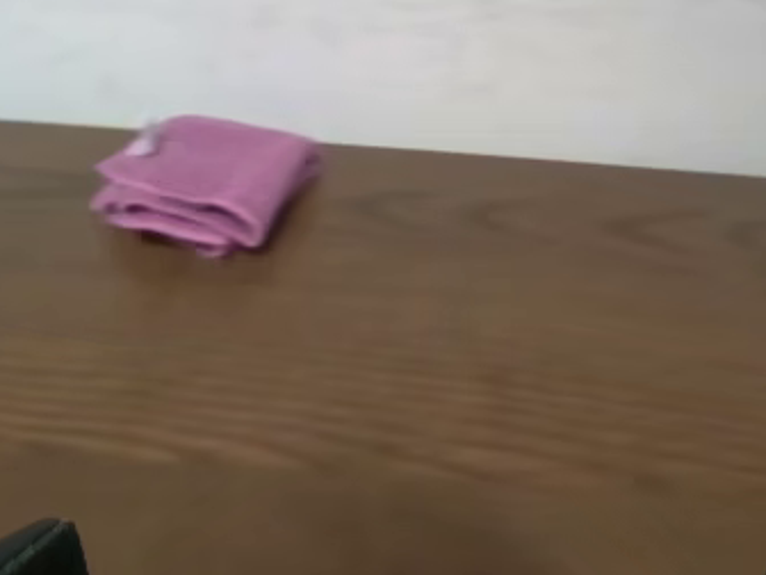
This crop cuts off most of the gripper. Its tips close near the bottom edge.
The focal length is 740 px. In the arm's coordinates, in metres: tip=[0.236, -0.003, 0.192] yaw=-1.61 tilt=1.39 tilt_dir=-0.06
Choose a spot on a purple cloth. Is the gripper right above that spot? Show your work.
Purple cloth: pixel (204, 179)
Going straight down, the gripper lands: below the image
Gap right in the image: about -0.131 m
Gap up in the image: about 0.389 m
Image right, in the arm's axes = (cos(yaw), sin(yaw)) = (cos(-1.61), sin(-1.61)) = (-0.039, -0.999)
Image up, in the arm's axes = (-sin(yaw), cos(yaw)) = (0.999, -0.039)
Move = gap right * image right + gap up * image up = -0.131 * (-0.039, -0.999) + 0.389 * (0.999, -0.039) = (0.394, 0.116) m
New position = tip + move = (0.236, -0.003) + (0.394, 0.116) = (0.630, 0.113) m
Length of the move = sqrt(0.394^2 + 0.116^2) = 0.411 m
Lined up (within 0.02 m)? 0.411 >= 0.02, so no
